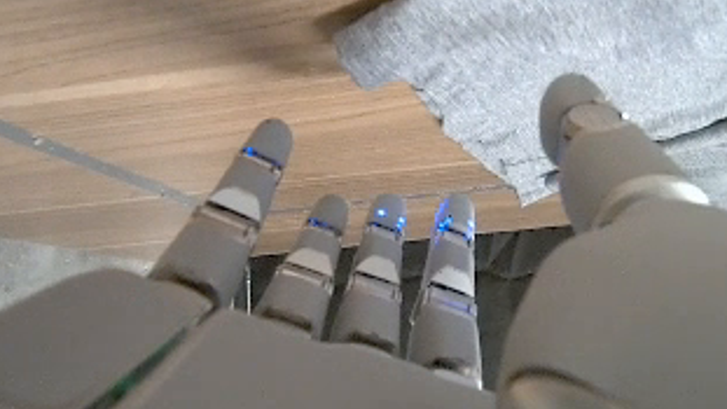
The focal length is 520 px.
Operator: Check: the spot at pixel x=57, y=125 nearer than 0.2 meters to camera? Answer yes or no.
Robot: no
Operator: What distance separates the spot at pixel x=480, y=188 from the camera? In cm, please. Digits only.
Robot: 44.6
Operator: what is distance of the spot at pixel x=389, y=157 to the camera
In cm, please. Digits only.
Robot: 35.3
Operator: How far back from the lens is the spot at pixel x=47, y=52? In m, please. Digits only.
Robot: 0.213
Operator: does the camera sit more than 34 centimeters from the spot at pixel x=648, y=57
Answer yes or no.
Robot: no
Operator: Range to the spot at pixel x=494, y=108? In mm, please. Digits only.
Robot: 250
